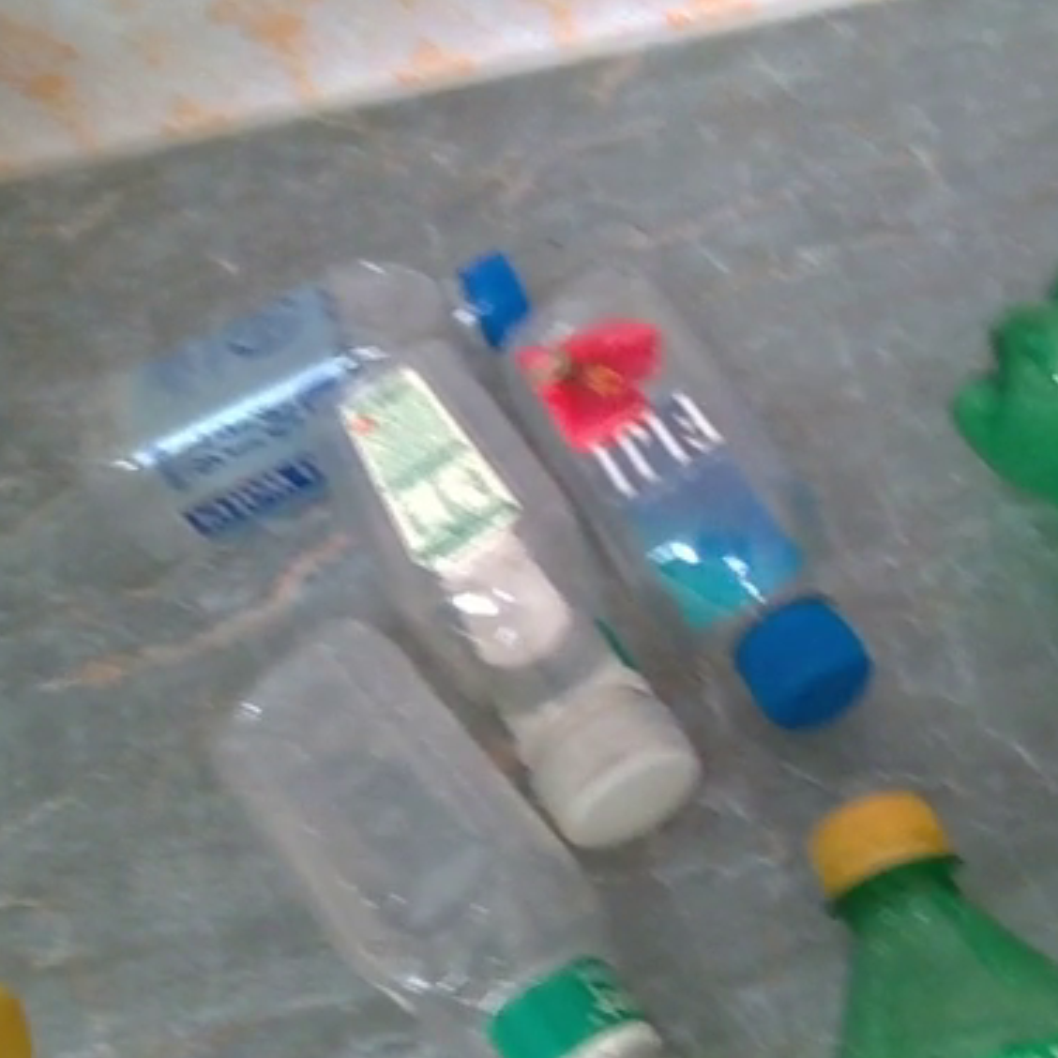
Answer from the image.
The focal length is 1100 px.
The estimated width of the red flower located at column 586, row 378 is 3.7 cm.
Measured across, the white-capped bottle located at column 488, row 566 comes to 5.1 cm.
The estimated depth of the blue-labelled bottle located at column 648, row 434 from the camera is 30.8 cm.
